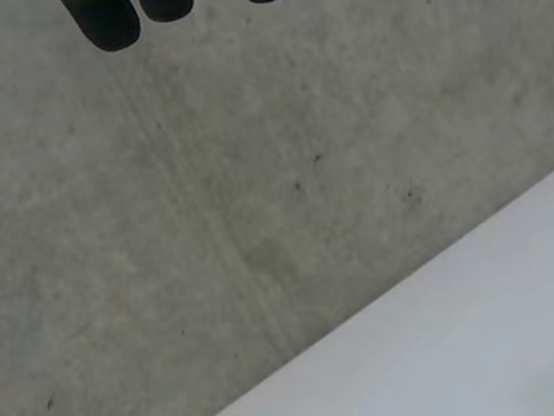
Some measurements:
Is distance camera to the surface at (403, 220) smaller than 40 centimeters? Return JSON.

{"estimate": false}

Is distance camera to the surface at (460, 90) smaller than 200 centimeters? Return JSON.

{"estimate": true}

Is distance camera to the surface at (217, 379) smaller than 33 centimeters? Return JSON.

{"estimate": false}

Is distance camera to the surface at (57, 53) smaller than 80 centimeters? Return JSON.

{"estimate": true}

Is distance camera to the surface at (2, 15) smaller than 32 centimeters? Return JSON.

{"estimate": false}

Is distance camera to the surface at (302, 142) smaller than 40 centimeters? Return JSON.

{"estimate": false}

